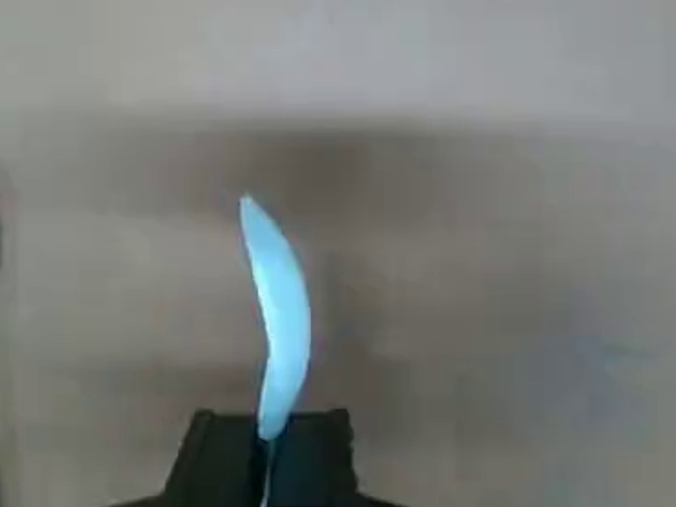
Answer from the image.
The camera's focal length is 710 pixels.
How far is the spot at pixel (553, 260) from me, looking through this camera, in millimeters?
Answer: approx. 219 mm
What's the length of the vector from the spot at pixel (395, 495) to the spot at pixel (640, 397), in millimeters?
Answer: approx. 85 mm
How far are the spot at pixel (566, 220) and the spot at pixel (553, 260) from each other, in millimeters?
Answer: approx. 13 mm
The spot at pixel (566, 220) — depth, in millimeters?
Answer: approx. 216 mm
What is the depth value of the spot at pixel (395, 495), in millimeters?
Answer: approx. 236 mm
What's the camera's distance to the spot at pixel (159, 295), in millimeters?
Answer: approx. 224 mm
